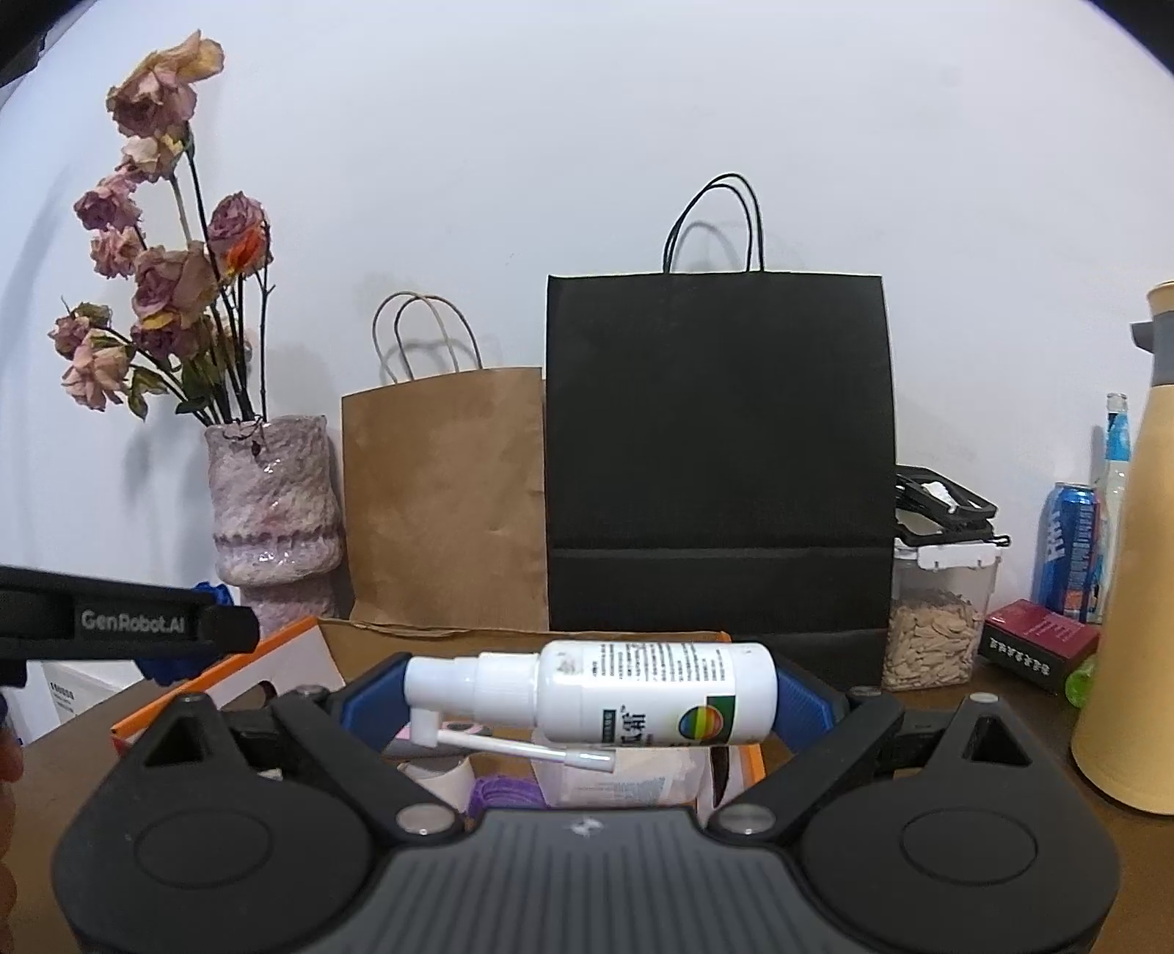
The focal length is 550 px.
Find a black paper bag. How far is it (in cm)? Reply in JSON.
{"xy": [719, 415], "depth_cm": 36.8}
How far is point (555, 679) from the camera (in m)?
0.119
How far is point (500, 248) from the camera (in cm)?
47.2
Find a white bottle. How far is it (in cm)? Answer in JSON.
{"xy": [588, 693], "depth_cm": 11.8}
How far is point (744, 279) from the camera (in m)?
0.354
